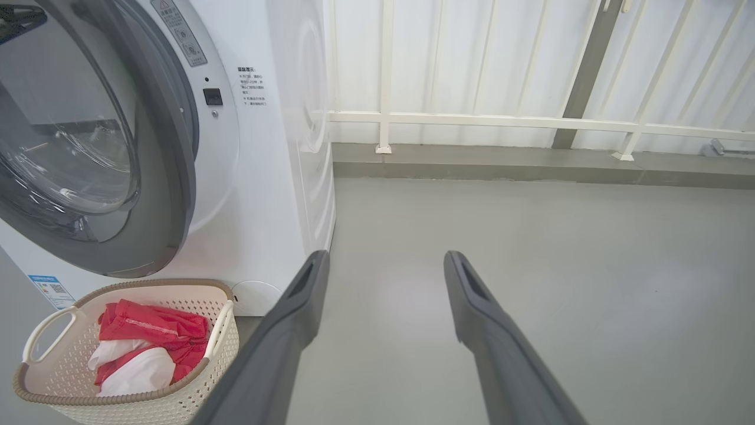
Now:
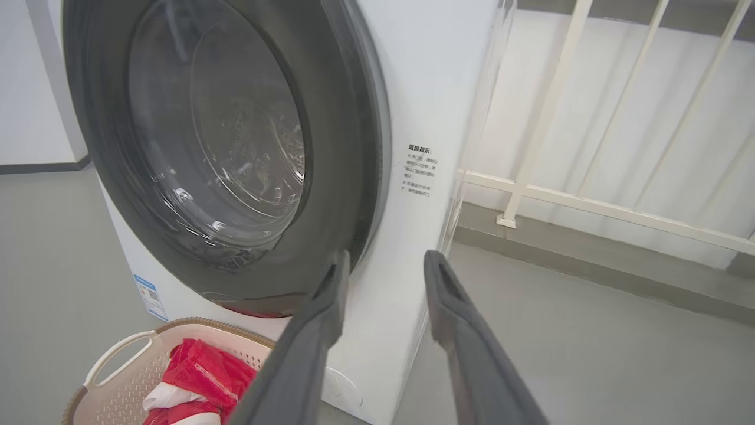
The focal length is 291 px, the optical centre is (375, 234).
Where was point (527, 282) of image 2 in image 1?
[409, 192]
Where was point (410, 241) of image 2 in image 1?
[265, 148]
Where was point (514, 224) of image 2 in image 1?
[390, 150]
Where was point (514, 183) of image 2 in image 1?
[379, 113]
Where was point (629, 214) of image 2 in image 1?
[473, 119]
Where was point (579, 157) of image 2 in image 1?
[426, 80]
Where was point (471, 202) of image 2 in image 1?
[354, 142]
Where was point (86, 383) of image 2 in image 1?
[25, 360]
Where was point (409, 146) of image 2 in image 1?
[238, 69]
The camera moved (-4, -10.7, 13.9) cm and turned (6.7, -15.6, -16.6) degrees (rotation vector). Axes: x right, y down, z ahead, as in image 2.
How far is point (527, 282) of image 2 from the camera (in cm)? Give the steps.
Match in image 1: (409, 192)
Lens distortion: small
With the camera's turn undone = (409, 192) rotated by (-6.7, 15.6, 16.6) degrees = (499, 248)
Parallax in y = 248 - 282 = -34 px
Pixels from centre = 248 - 234 = 14 px
Depth = (focal length · move down - pixels from centre · move ahead) / parallax = (291 · (-10.7) - 14 · 13.9) / (-34) = (-3113.7 - 194.6) / (-34) = -3308.3 / (-34) = 97.3 cm
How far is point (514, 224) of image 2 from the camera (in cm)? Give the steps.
Match in image 1: (390, 150)
Lens distortion: small
With the camera's turn undone = (390, 150) rotated by (-6.7, 15.6, 16.6) degrees = (490, 201)
Parallax in x = 490 - 514 = -24 px
Pixels from centre = 490 - 375 = 115 px
Depth = (focal length · move right - pixels from centre · move ahead) / parallax = (291 · (-4) - 115 · 13.9) / (-24) = (-1164 - 1598.5) / (-24) = -2762.5 / (-24) = 115.1 cm
